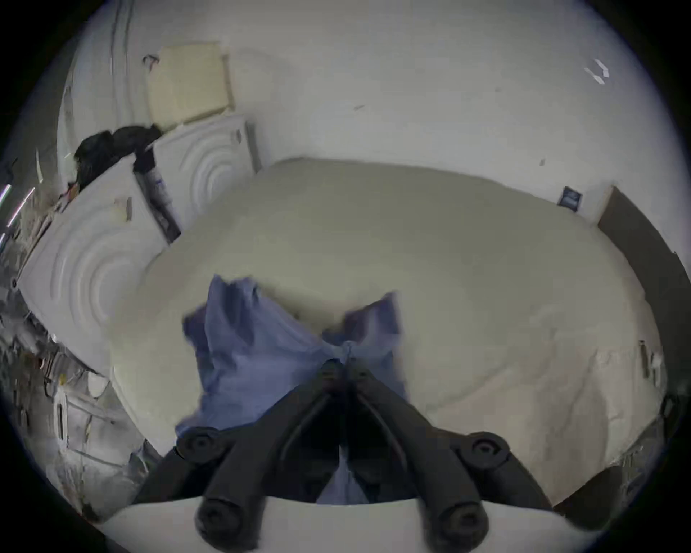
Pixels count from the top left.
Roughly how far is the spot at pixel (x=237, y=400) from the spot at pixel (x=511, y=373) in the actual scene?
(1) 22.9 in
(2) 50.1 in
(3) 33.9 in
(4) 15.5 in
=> (4)
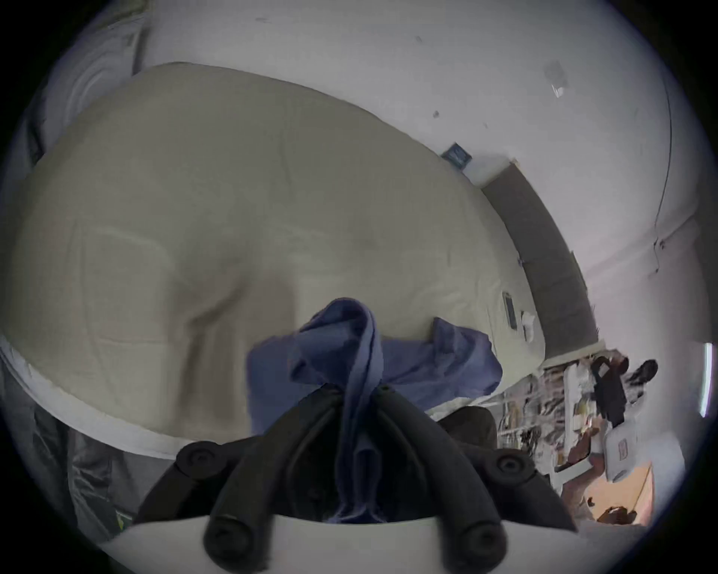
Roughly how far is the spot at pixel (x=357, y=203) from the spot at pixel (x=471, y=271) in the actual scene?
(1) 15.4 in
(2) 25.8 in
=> (1)
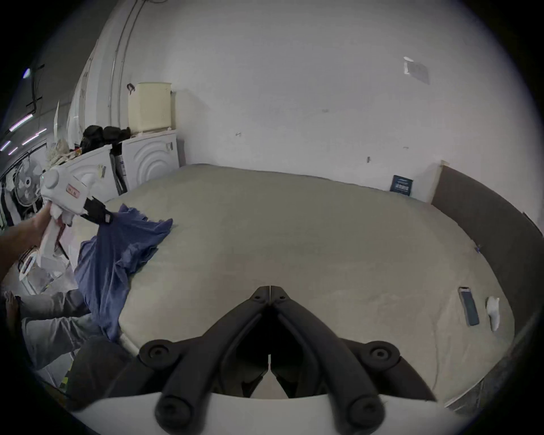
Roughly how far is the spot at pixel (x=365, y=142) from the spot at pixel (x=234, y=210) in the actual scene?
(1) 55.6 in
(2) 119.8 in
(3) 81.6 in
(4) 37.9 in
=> (4)
